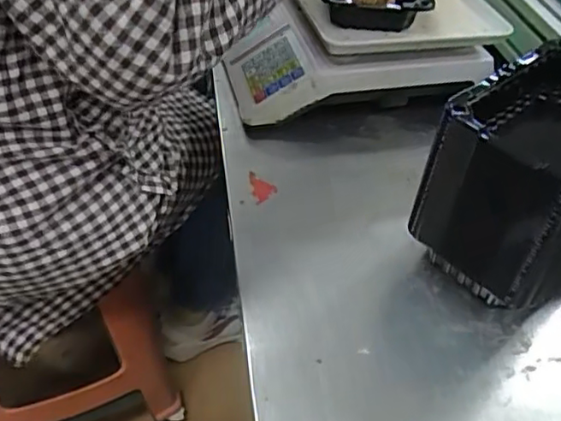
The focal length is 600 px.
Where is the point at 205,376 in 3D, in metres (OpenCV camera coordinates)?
(-0.134, 0.294, 1.082)

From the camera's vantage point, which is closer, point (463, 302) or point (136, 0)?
point (136, 0)

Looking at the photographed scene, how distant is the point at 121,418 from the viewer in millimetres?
1003

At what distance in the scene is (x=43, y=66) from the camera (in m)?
0.539

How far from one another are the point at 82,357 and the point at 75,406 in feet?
0.668

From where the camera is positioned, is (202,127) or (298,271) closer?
(298,271)

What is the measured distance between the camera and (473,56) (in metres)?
0.705

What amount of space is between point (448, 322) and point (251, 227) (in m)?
0.208

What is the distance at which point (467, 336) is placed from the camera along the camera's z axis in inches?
20.82

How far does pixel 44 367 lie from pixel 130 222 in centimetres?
53.5

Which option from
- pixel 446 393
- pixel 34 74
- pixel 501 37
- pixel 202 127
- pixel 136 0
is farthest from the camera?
pixel 202 127

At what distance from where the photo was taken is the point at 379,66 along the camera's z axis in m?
0.687

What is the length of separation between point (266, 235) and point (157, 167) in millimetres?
170

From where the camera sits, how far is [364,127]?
730mm

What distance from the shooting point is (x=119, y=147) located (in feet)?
1.926

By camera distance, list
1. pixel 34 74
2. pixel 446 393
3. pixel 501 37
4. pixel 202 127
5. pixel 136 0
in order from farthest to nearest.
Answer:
pixel 202 127 > pixel 501 37 > pixel 34 74 > pixel 446 393 > pixel 136 0

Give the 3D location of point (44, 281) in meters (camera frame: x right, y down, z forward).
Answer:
(-0.248, 0.074, 0.629)

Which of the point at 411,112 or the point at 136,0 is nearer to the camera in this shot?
the point at 136,0

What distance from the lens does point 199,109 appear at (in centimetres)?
81.5

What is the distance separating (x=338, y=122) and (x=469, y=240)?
0.810 ft

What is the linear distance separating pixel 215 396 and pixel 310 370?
0.602 m

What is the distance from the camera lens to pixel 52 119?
551 mm

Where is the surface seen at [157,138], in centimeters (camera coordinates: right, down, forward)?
(-14.2, -8.3, 68.5)
